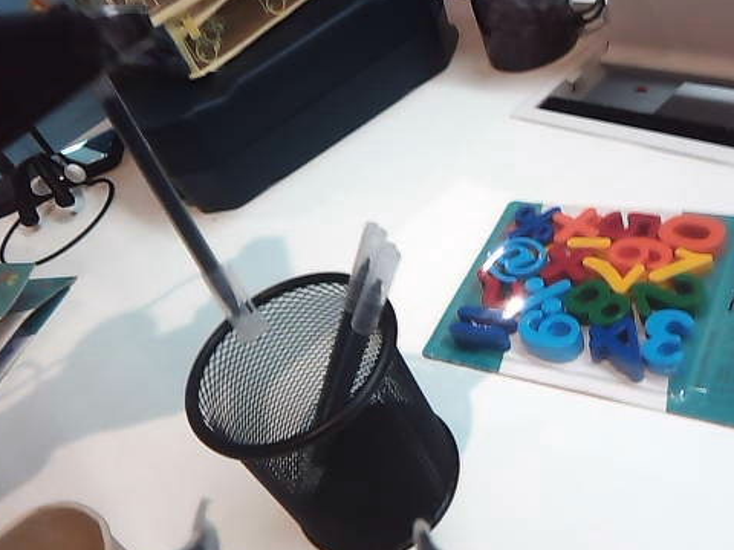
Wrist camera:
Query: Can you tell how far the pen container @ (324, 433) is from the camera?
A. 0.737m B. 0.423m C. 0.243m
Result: C
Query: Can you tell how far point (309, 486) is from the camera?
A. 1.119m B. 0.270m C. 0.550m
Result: B
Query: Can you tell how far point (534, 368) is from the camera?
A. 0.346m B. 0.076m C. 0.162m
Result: A
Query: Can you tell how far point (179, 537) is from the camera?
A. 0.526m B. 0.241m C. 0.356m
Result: C
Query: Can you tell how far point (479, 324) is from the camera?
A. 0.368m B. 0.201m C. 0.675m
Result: A
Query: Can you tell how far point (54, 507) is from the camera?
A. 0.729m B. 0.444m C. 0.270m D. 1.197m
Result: C
